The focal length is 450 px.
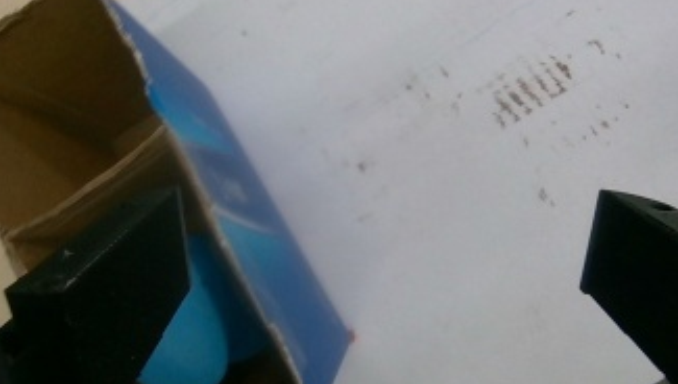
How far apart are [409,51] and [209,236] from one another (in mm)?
236

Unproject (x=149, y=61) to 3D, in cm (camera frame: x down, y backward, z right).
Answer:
(-7.0, -24.1, -10.1)

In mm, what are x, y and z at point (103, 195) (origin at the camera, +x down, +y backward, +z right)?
(2, -228, -119)

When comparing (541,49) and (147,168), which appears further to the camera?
(541,49)

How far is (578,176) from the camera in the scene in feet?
1.16

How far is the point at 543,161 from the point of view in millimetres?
356

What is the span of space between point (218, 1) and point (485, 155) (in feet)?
0.87

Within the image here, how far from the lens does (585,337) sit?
34.1 cm

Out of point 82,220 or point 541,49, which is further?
point 541,49

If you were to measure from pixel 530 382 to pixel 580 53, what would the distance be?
0.26m

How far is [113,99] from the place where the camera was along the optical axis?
0.34 meters

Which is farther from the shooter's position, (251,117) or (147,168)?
(251,117)

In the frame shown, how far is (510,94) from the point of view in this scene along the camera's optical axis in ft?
1.19

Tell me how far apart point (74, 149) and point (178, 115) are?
0.13 m

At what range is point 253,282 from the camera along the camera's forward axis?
211mm

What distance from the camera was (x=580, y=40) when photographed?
14.28 inches

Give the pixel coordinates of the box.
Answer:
[253, 245]

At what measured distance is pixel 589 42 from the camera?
0.36 metres
